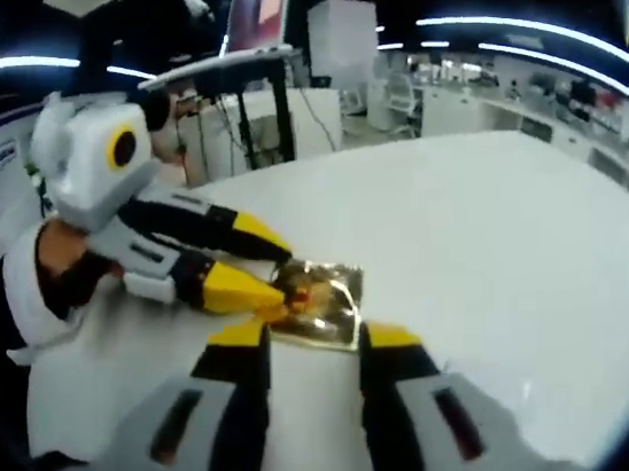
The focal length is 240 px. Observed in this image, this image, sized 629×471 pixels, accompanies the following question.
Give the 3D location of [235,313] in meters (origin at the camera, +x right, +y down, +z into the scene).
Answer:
(-0.051, 0.052, 0.147)

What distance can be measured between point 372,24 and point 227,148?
13.008 ft

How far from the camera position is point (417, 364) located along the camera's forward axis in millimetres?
70

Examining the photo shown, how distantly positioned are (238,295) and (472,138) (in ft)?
1.88

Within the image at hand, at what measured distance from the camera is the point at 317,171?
12.57 inches

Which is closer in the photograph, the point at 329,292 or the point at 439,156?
the point at 329,292

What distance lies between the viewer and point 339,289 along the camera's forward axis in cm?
15.6

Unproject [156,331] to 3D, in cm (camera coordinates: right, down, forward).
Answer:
(-11.0, 7.0, 13.3)

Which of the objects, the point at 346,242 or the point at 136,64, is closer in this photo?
the point at 346,242

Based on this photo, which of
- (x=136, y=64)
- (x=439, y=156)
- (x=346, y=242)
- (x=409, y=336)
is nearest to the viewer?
(x=409, y=336)

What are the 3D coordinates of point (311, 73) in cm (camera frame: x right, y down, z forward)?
(-5.5, -297.8, 372.4)

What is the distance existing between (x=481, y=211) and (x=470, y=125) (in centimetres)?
245.9

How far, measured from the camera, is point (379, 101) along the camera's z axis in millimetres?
2915

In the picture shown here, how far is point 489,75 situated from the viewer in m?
2.81

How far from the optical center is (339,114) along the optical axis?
170.1cm

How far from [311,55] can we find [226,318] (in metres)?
4.72

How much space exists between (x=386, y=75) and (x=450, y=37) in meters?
2.15

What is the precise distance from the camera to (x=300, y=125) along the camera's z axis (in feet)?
5.47

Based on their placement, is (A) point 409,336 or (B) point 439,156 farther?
(B) point 439,156

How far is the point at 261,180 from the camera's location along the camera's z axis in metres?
0.31

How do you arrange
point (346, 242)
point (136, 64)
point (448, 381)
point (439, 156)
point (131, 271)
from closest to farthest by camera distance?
1. point (448, 381)
2. point (131, 271)
3. point (346, 242)
4. point (439, 156)
5. point (136, 64)

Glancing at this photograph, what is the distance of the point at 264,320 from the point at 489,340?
0.458ft

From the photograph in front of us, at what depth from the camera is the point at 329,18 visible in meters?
2.80
